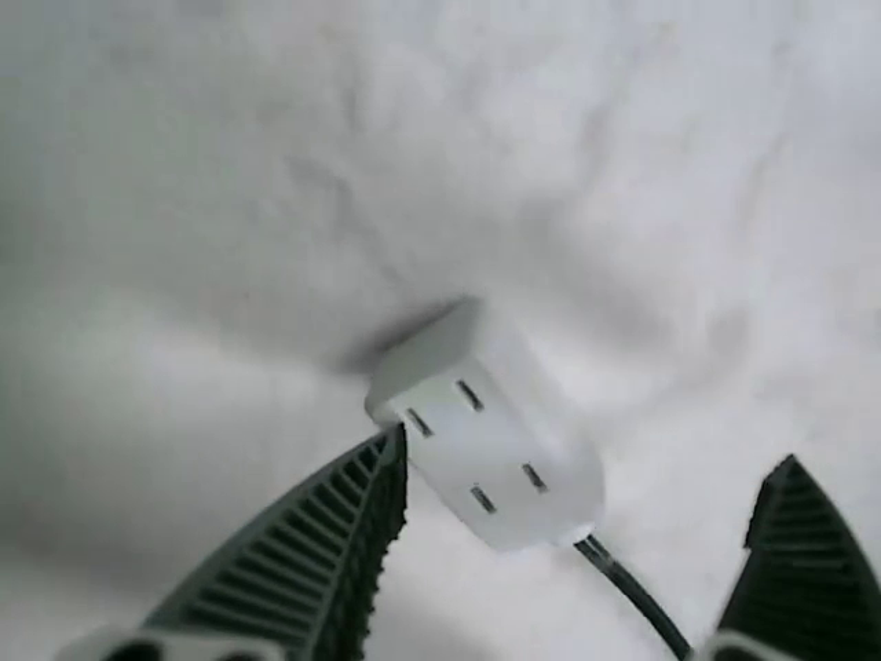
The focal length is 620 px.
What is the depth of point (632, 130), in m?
0.116
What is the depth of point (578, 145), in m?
0.117
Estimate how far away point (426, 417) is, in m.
0.124
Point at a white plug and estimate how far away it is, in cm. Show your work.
Location: (485, 467)
Opposite edges: (435, 489), (553, 386)
Apparent span = sqrt((553 - 435)^2 + (489 - 386)^2) = 157 px
True span ≈ 3.4 cm
Distance from the camera = focal length * true span / apparent span = 620 * 3.4 / 157 = 13.4 cm
